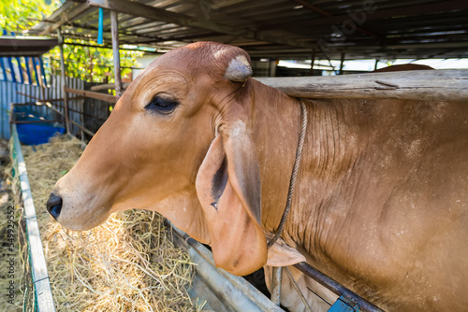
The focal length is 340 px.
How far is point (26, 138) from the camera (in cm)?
404.0
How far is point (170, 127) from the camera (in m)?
0.92
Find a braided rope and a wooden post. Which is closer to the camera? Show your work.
Braided rope: at (293, 175), depth ≈ 99.8 cm
Wooden post: at (64, 81), depth ≈ 403.5 cm
Compare the depths: 99.8 < 403.5
Closer: braided rope
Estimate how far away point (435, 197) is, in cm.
86.8
